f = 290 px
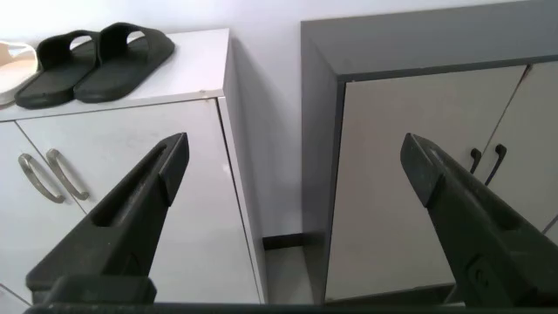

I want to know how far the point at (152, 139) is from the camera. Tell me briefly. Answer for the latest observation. Somewhere near 0.392 m.
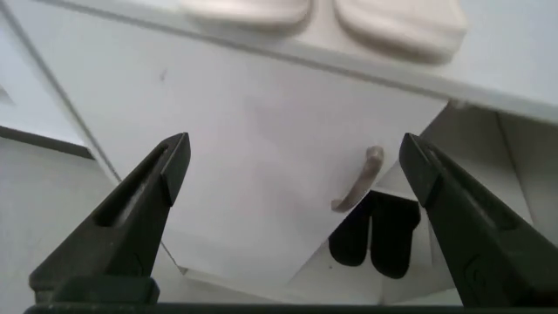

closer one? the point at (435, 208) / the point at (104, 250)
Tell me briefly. Closer: the point at (104, 250)
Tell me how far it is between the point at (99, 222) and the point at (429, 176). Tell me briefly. Around 0.105 m.
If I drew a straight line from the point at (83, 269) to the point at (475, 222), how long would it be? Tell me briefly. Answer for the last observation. That's roughly 0.097 m.
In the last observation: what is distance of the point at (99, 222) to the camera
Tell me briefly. Close to 0.074 m.
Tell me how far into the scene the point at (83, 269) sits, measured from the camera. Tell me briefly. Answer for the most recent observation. The point at (83, 269) sits about 0.061 m away.
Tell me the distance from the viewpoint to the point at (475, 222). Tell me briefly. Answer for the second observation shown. About 0.077 m from the camera.
